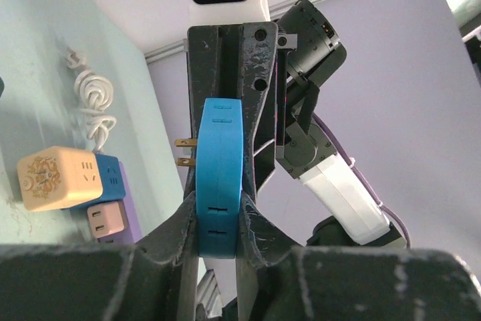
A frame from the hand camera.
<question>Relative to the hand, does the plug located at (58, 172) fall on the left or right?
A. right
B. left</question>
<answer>B. left</answer>
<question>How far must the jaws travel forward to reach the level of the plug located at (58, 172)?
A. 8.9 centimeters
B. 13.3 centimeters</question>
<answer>A. 8.9 centimeters</answer>
